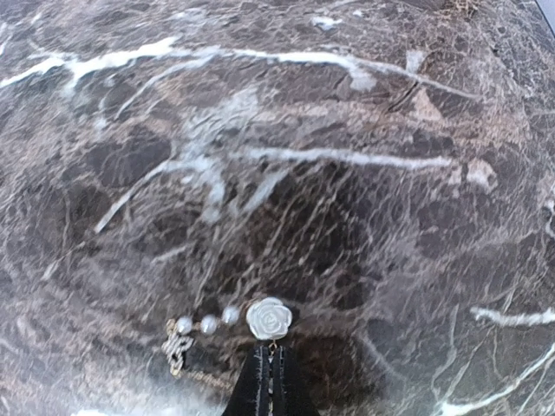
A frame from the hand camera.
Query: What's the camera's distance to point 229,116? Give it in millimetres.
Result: 108
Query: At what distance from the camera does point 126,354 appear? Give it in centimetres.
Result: 10.0
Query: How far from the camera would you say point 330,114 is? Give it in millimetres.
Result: 106
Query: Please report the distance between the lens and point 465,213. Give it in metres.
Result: 0.100
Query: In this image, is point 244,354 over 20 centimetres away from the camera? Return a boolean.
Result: False
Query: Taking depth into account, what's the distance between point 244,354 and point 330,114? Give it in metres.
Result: 0.094
